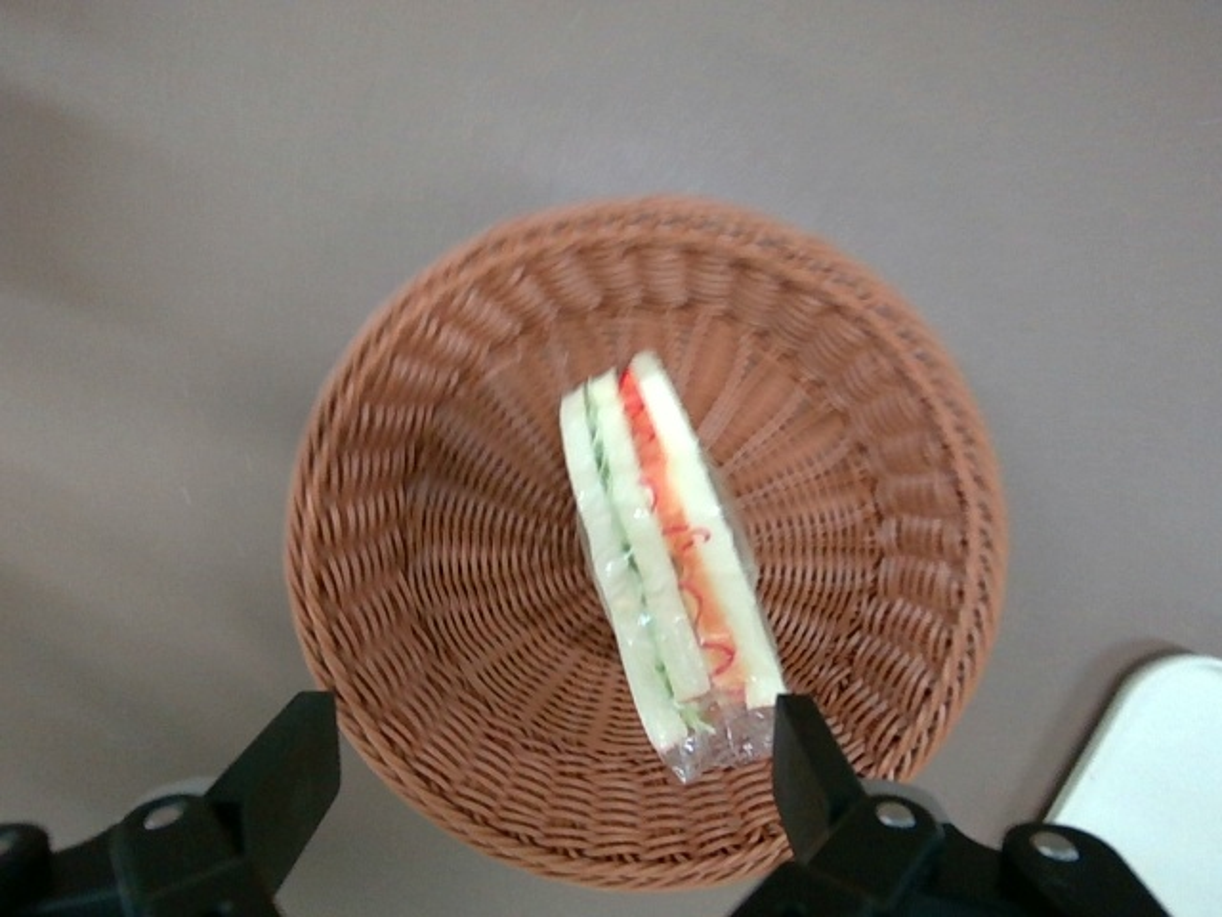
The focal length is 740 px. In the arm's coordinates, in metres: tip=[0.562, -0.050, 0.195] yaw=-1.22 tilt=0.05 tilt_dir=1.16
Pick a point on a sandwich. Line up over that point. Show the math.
Sandwich: pixel (661, 554)
Where the gripper would land: (589, 580)
Error right in the image ≈ 0.025 m
Error up in the image ≈ 0.009 m
Image right, in the arm's axes = (cos(yaw), sin(yaw)) = (cos(-1.22), sin(-1.22)) = (0.344, -0.939)
Image up, in the arm's axes = (-sin(yaw), cos(yaw)) = (0.939, 0.344)
Move = error right * image right + error up * image up = 0.025 * (0.344, -0.939) + 0.009 * (0.939, 0.344) = (0.017, -0.020) m
Goal = tip + move = (0.562, -0.050) + (0.017, -0.020) = (0.579, -0.070) m
Distance to move = sqrt(0.017^2 + (-0.020)^2) = 0.026 m
Already lined up (within 0.02 m)? 0.026 >= 0.02, so no
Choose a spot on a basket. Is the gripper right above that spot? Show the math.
Basket: pixel (419, 574)
Where the gripper would land: (589, 580)
Error right in the image ≈ -0.087 m
Error up in the image ≈ -0.022 m
Image right, in the arm's axes = (cos(yaw), sin(yaw)) = (cos(-1.22), sin(-1.22)) = (0.344, -0.939)
Image up, in the arm's axes = (-sin(yaw), cos(yaw)) = (0.939, 0.344)
Move = error right * image right + error up * image up = -0.087 * (0.344, -0.939) + (-0.022) * (0.939, 0.344) = (-0.051, 0.074) m
Goal = tip + move = (0.562, -0.050) + (-0.051, 0.074) = (0.511, 0.024) m
Distance to move = sqrt((-0.051)^2 + 0.074^2) = 0.090 m
Lined up (within 0.02 m)? 0.090 >= 0.02, so no
